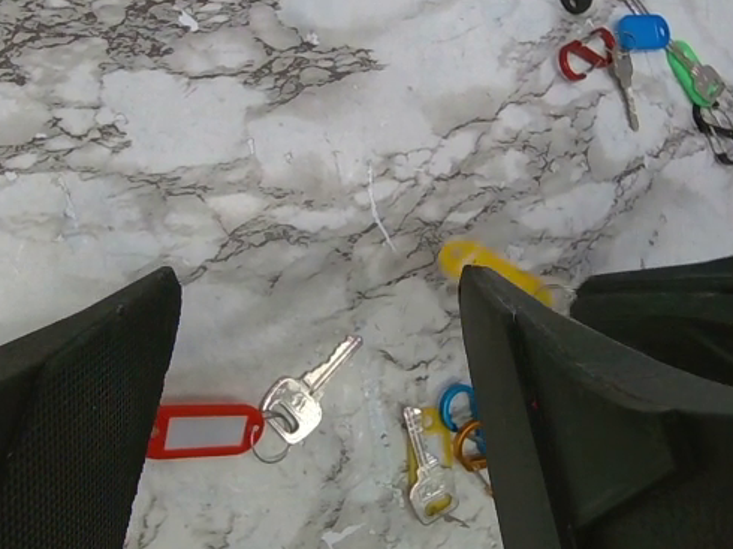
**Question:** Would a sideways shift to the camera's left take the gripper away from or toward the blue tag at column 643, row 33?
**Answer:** away from

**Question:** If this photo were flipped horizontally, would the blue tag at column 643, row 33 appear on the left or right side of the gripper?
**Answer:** left

